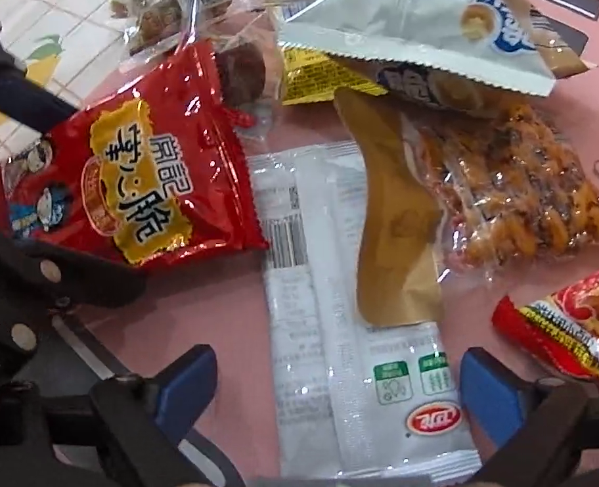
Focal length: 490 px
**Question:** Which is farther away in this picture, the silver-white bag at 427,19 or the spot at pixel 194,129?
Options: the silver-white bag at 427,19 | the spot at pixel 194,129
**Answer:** the spot at pixel 194,129

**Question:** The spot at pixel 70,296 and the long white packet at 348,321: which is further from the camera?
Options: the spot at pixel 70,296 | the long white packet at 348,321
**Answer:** the long white packet at 348,321

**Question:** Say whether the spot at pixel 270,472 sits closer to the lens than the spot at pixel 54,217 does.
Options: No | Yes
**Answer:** Yes

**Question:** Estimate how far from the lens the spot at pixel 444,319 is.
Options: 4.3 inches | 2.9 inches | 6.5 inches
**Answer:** 6.5 inches

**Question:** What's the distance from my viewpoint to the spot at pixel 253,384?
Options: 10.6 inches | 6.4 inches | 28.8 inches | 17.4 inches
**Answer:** 6.4 inches

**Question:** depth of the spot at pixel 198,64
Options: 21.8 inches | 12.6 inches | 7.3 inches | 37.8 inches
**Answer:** 7.3 inches

